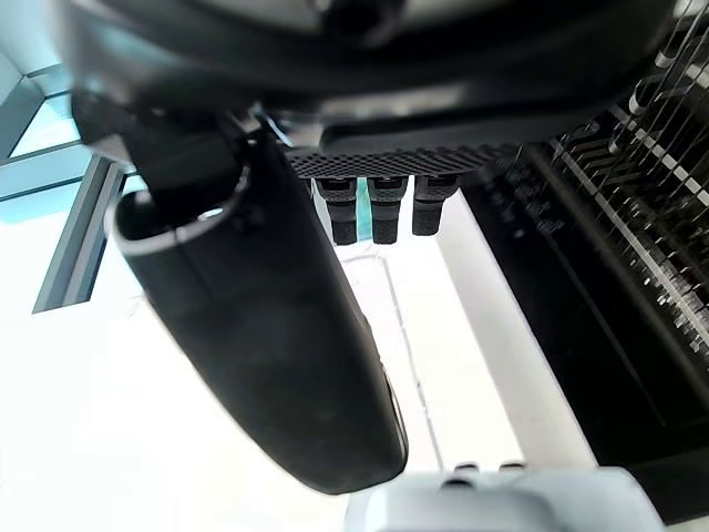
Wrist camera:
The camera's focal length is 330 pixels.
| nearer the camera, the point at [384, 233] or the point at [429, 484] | point at [429, 484] |
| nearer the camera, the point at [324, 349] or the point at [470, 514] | point at [324, 349] |
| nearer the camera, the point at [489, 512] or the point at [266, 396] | point at [266, 396] |
